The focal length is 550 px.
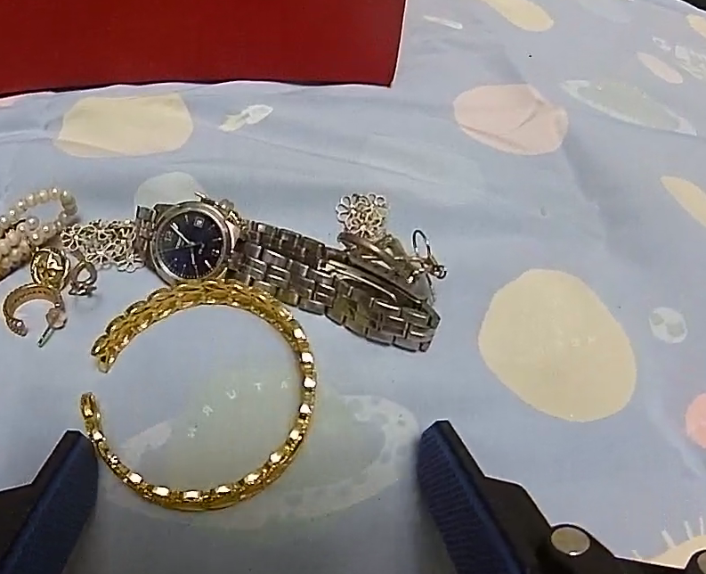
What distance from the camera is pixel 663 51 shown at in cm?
27.4

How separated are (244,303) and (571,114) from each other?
6.33 inches

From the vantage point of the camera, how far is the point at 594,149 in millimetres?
199

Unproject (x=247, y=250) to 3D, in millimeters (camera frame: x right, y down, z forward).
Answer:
(-28, -10, 145)

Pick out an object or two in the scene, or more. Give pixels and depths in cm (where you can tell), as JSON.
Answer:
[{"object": "silver blue-faced watch", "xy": [198, 241], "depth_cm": 14.3}, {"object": "gold bangle", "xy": [225, 395]}]

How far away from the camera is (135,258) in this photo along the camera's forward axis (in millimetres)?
146

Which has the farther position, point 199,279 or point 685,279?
point 685,279

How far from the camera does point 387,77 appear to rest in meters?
0.203

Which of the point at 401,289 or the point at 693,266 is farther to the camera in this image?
the point at 693,266

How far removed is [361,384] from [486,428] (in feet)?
0.107

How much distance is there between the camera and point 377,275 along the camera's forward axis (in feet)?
0.472

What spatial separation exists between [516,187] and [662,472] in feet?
0.334

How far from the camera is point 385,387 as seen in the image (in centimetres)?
13.1

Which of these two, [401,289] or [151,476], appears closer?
[151,476]

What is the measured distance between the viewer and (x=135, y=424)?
11.8 cm

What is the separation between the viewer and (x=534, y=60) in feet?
0.775

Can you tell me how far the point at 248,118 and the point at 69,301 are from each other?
9.0 centimetres

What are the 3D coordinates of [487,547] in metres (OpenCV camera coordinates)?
(0.024, 0.042, 0.081)
